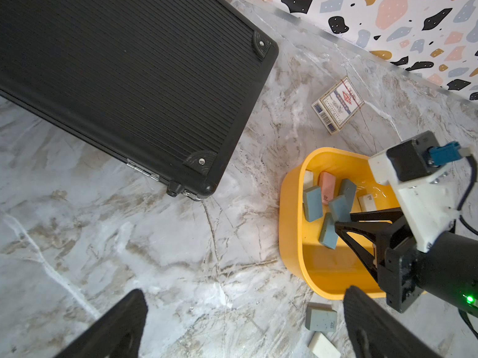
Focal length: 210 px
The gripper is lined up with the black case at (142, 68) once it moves 9.6 centimeters to the left and 8.7 centimeters up.
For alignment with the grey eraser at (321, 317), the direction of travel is right.
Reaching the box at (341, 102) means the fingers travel 16.1 centimeters to the right, 4.0 centimeters up and 30.1 centimeters forward.
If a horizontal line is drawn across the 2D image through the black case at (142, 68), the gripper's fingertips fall below it.
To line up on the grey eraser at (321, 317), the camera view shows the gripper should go down.
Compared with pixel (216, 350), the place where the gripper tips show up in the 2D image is higher.
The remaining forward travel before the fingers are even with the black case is 15.7 centimeters.
